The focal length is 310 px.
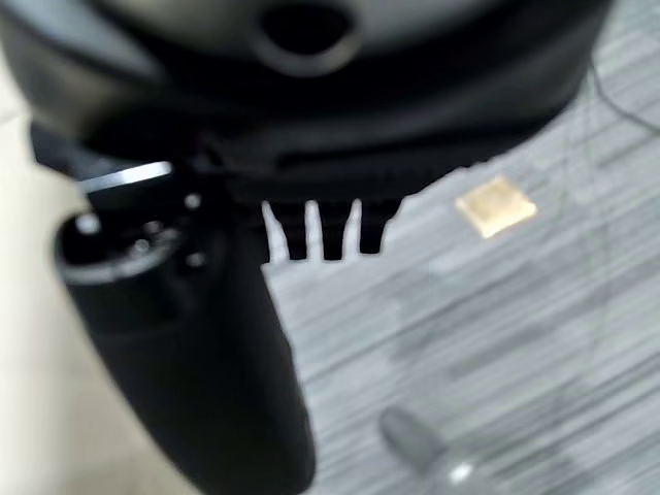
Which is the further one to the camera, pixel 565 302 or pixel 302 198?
pixel 565 302

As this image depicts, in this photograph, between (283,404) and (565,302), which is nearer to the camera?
(283,404)

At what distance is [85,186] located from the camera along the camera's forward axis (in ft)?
0.200

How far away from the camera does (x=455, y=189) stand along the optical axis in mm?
749

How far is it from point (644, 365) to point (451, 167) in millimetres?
709

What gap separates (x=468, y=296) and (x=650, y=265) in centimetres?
33.1

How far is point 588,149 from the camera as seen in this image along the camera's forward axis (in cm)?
70.6

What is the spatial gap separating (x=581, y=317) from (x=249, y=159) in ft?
2.373

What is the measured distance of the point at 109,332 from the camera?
0.066 meters

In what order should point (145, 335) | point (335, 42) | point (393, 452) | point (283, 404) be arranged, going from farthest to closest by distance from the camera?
point (393, 452) → point (283, 404) → point (145, 335) → point (335, 42)

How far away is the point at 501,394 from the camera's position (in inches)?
21.94

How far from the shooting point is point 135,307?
0.064m

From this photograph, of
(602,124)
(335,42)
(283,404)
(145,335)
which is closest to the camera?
(335,42)

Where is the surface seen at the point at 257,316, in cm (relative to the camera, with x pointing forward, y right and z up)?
(8.4, -1.9, -1.6)

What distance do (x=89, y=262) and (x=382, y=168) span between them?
64 millimetres

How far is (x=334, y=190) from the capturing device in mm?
73

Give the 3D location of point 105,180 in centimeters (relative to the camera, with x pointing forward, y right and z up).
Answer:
(6.0, -4.3, 1.5)

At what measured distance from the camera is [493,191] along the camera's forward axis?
0.725 m

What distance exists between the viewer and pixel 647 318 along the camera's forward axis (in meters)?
0.550

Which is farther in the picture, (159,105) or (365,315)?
(365,315)

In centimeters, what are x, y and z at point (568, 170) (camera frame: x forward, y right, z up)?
(69.9, 53.7, 19.7)

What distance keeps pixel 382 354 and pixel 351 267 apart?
0.678ft

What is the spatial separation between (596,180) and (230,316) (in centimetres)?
86.9
